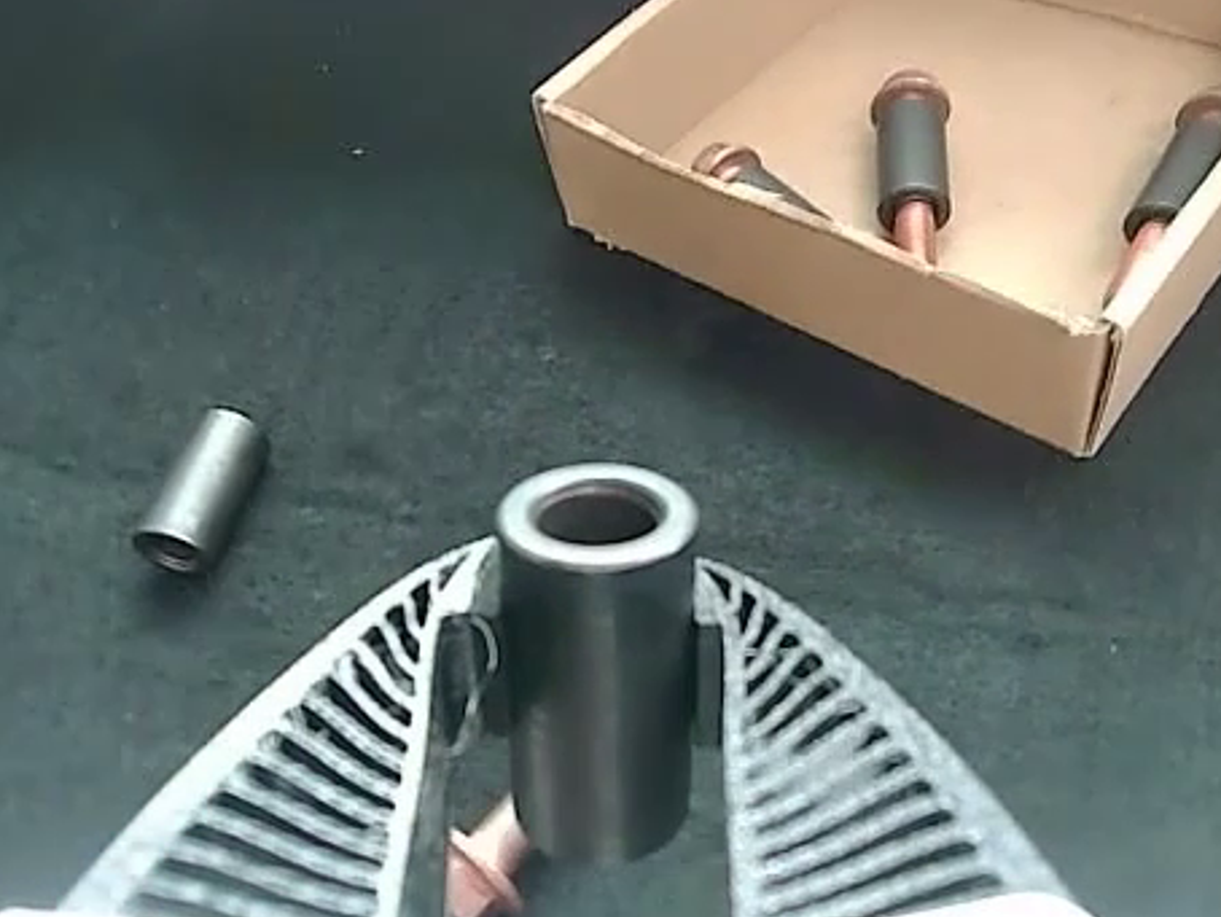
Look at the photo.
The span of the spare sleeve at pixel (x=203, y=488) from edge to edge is 2.0 cm.
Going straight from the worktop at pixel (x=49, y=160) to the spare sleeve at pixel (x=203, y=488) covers 20.7 cm.
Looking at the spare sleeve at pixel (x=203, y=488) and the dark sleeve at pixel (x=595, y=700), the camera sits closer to the dark sleeve.
